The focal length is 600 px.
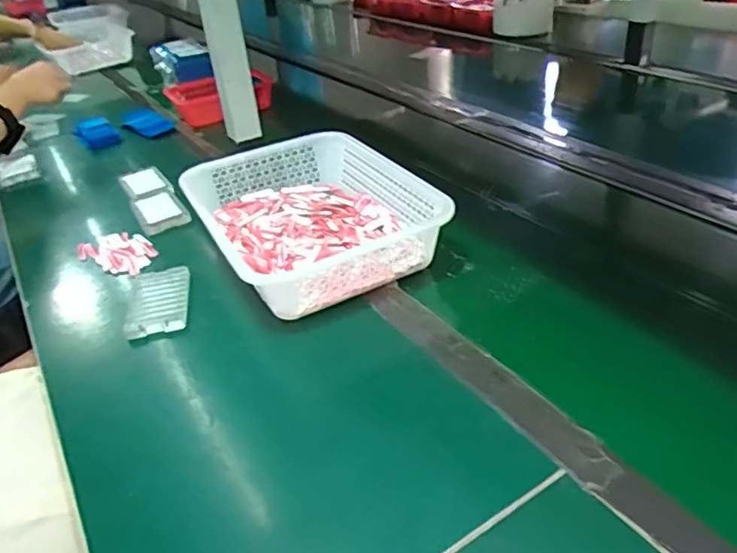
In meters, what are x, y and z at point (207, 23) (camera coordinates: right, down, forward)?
(-0.226, -0.356, 0.847)

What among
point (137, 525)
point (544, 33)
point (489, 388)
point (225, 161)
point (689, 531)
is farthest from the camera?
point (544, 33)

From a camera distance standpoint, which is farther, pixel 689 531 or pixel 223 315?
pixel 223 315

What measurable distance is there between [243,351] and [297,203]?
0.272 metres

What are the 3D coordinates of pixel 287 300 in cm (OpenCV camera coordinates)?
(-9.0, 2.7, 67.0)

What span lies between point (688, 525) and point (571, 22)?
2.018m

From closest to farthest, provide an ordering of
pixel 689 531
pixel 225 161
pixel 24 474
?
pixel 689 531
pixel 24 474
pixel 225 161

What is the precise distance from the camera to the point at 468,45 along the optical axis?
75.39 inches

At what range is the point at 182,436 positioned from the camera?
21.62 inches

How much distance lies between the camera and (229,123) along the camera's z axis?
910 millimetres

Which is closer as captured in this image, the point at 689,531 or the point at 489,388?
the point at 689,531

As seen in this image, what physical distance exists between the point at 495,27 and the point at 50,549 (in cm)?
166.2

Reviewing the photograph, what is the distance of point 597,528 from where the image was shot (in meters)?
0.441

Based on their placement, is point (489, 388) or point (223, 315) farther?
point (223, 315)

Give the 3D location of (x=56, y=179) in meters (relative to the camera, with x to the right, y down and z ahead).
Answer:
(-0.580, -0.179, 1.117)

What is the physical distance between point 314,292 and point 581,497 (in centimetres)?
34.3

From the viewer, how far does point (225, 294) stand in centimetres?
74.2

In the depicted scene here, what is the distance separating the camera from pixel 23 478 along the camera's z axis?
73.0 cm

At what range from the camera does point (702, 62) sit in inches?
94.42

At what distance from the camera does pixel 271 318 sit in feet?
2.315

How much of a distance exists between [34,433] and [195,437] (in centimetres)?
31.6

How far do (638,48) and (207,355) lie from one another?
3.888 ft

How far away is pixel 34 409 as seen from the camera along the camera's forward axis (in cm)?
75.1
